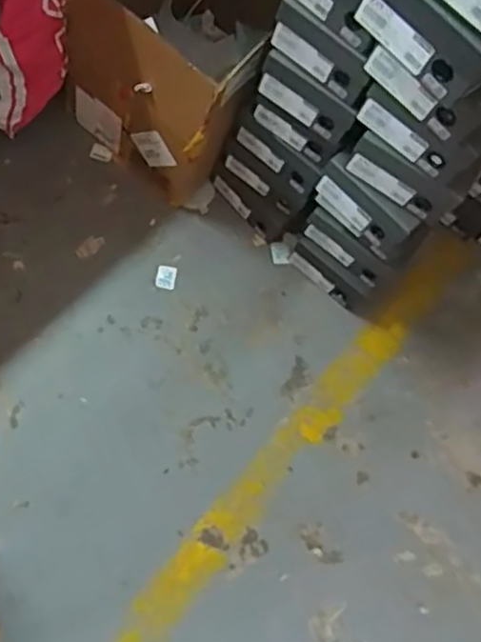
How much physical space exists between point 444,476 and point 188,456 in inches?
17.50

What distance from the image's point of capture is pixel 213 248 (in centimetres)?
139.3

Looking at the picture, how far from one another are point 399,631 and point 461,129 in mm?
814

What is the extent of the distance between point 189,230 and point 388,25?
69.2cm

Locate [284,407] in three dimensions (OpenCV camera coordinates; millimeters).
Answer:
(69, 145, 1326)

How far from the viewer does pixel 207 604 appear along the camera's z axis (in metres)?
1.202

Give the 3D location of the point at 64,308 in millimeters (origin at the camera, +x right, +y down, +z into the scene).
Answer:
(-330, -25, 1288)

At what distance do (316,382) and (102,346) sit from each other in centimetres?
39.4

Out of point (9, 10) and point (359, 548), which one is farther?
point (359, 548)

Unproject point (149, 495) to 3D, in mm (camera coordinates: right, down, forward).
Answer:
(-162, 287, 1239)

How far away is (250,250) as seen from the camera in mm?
1408

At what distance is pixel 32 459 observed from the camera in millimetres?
1211

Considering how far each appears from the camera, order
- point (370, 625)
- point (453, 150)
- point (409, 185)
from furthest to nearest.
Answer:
point (370, 625)
point (409, 185)
point (453, 150)

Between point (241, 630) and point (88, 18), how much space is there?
1034 millimetres

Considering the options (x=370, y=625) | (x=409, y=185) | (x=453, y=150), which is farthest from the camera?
(x=370, y=625)

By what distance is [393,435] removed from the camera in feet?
4.423

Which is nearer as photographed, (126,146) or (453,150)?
(453,150)

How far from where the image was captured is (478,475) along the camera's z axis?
1368 mm

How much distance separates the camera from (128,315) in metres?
1.317

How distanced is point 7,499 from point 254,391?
1.533 feet

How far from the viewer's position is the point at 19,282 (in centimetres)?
128.5

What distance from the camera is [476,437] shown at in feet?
4.547
